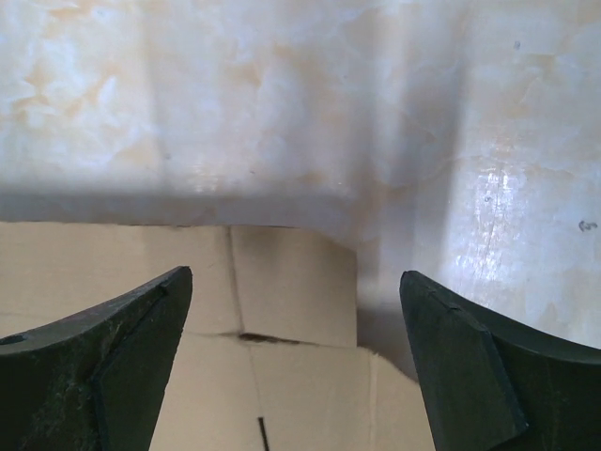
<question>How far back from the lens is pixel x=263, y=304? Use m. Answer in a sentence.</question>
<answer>Looking through the camera, pixel x=263, y=304 is about 0.206 m away.</answer>
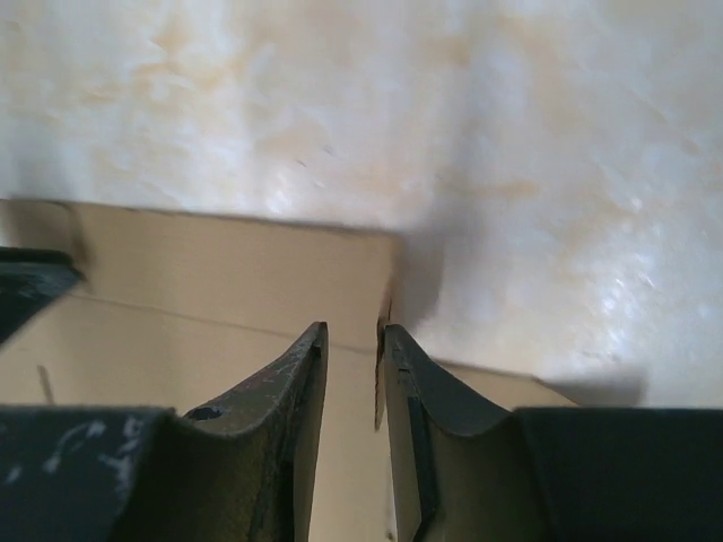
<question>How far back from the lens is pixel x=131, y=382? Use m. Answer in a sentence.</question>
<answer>Looking through the camera, pixel x=131, y=382 is about 0.286 m away.</answer>
